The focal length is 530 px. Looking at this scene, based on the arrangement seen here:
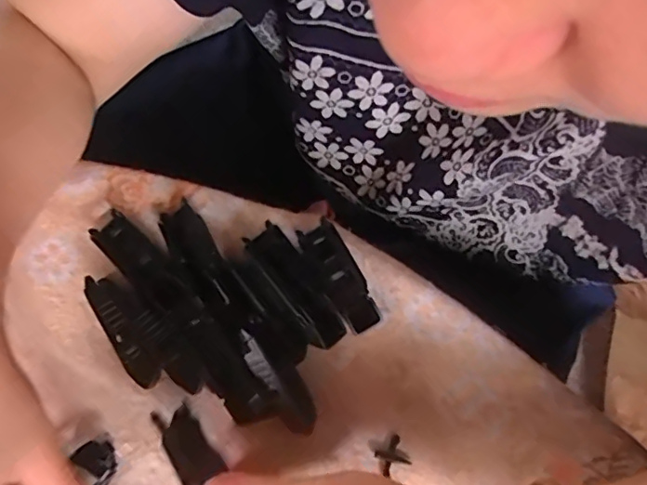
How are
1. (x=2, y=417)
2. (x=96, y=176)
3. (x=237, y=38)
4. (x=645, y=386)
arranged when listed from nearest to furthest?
(x=2, y=417), (x=96, y=176), (x=237, y=38), (x=645, y=386)

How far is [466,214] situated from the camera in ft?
1.142

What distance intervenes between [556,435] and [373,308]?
0.123 m

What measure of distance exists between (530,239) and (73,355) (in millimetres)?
279

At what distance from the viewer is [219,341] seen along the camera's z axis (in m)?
0.280

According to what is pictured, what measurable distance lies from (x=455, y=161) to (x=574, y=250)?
85 mm

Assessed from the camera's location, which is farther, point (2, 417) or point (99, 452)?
point (99, 452)

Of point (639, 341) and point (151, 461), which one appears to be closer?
point (151, 461)

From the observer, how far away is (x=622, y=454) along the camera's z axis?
288mm

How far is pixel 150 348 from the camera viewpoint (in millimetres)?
280

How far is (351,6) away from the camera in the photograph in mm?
281

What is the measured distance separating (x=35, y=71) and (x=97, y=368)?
17.2cm

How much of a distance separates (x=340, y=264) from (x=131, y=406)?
0.462ft

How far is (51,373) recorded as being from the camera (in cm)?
29.4

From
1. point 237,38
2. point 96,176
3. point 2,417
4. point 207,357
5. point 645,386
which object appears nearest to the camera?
point 2,417

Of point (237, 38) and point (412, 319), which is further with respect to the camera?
point (237, 38)

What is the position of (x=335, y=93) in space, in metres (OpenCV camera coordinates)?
(0.007, -0.092, 0.325)

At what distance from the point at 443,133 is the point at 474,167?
4.6cm

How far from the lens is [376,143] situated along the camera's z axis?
35.6cm

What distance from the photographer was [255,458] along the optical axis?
28.7 cm

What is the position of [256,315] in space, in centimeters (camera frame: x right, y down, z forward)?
(-3.6, 3.9, 28.3)

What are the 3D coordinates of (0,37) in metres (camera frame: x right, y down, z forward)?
(-0.177, -0.112, 0.288)

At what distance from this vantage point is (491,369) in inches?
11.74
